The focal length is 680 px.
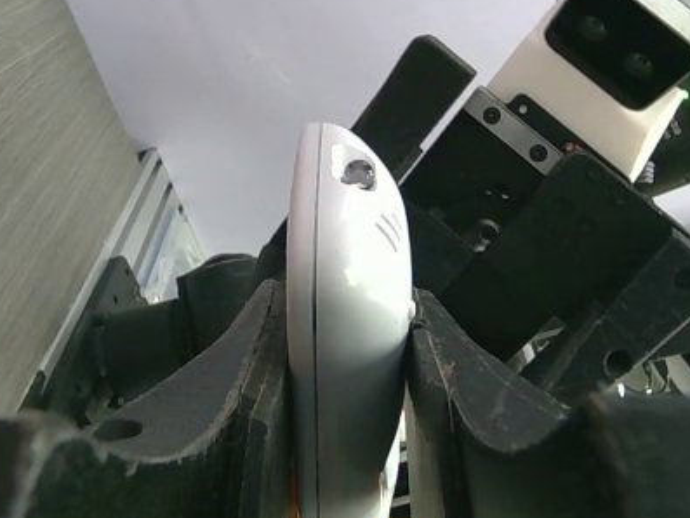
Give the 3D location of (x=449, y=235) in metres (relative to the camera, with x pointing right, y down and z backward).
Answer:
(0.036, -0.008, -0.235)

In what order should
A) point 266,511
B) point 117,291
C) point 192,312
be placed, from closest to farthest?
point 266,511 → point 192,312 → point 117,291

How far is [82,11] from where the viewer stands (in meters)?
0.63

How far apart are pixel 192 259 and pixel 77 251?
25.6 cm

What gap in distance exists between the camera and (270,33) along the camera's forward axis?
26.03 inches

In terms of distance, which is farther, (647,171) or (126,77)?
(126,77)

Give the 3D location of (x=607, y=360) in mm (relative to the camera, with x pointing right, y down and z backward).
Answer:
(80, 31, -208)

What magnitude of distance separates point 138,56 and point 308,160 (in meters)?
0.62

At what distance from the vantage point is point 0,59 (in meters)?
0.46

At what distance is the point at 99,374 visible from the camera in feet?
1.54

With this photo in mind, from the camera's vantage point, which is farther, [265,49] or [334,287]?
[265,49]

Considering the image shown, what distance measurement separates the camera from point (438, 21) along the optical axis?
2.190 ft

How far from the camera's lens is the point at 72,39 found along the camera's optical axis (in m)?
0.59

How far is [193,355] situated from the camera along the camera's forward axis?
450mm

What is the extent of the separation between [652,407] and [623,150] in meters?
0.20

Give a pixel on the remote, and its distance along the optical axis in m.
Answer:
[346, 263], 0.097 m

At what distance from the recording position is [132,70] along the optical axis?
66.8 centimetres

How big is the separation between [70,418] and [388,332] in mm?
381
